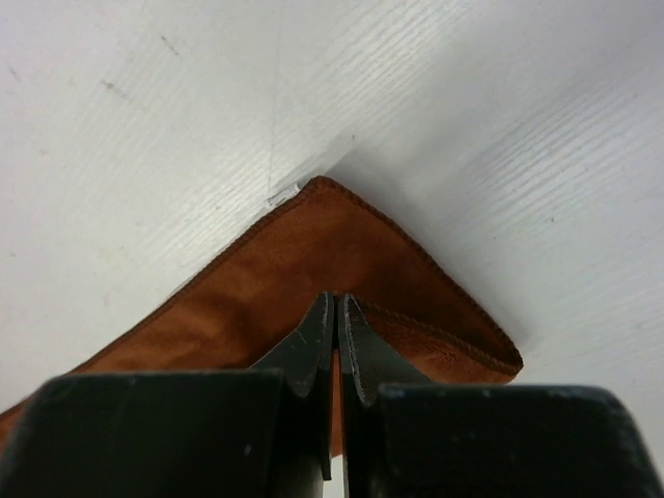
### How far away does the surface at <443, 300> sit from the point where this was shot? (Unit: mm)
Roughly 211 mm.

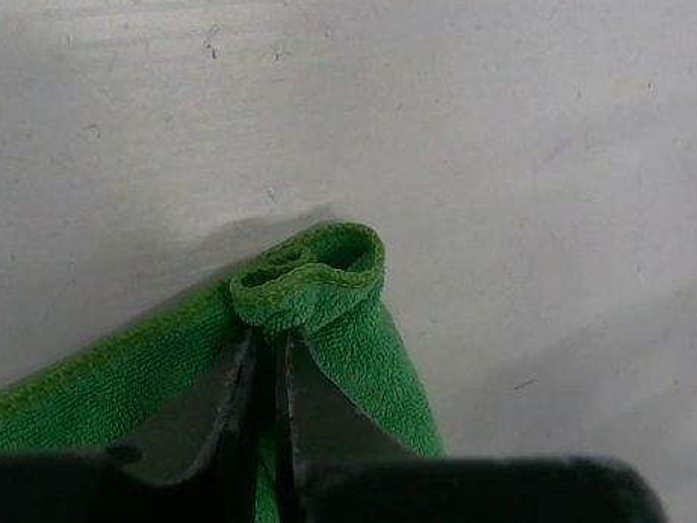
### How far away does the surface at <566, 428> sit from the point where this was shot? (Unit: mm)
Roughly 237 mm.

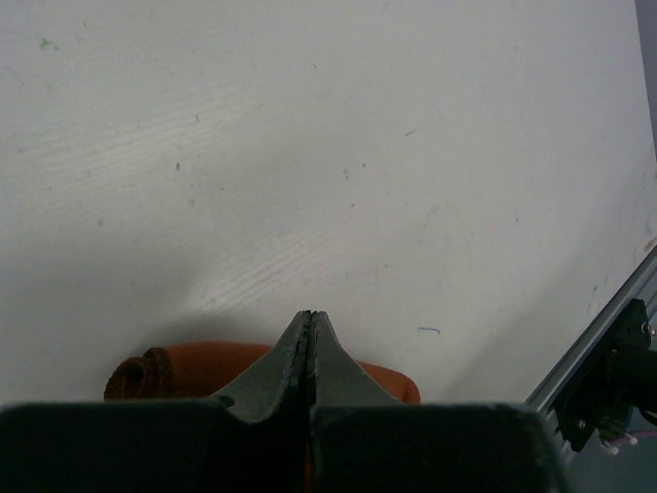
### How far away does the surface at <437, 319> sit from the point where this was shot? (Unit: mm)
Roughly 304 mm.

